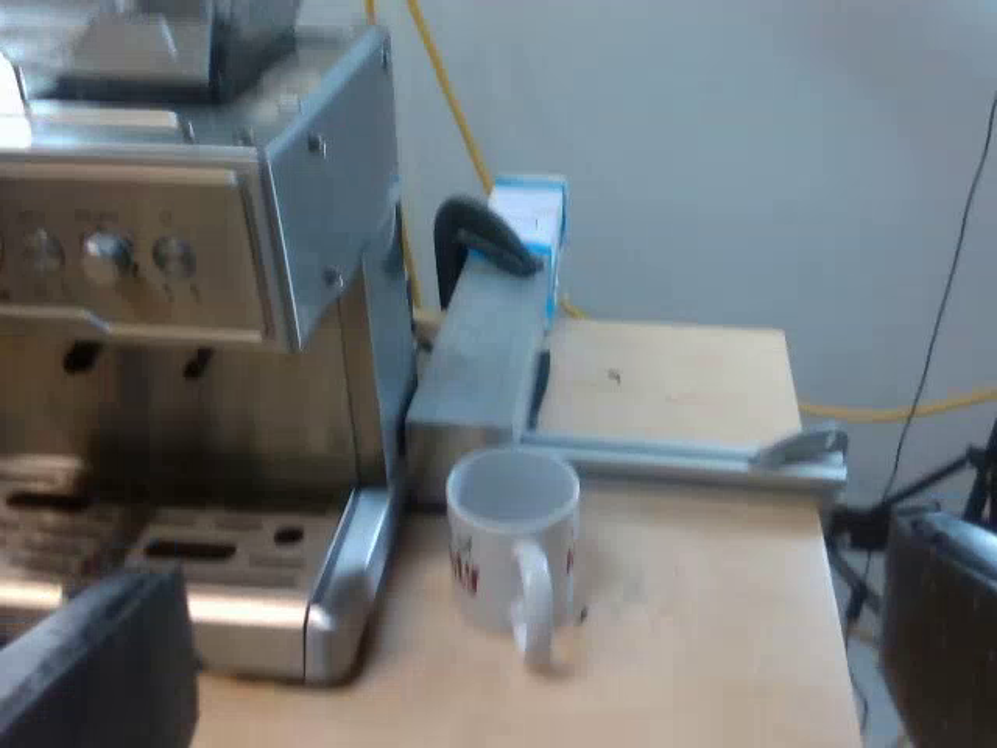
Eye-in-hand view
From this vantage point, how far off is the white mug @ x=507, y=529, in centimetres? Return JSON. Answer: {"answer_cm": 54.6}
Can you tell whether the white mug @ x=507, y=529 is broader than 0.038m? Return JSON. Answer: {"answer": true}
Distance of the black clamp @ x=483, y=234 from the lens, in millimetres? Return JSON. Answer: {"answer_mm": 875}
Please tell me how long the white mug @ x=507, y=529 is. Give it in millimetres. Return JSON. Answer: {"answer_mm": 129}
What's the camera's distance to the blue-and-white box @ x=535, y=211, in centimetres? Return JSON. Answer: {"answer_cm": 99.2}
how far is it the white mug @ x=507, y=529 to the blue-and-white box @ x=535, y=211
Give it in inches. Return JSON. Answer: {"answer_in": 20.5}
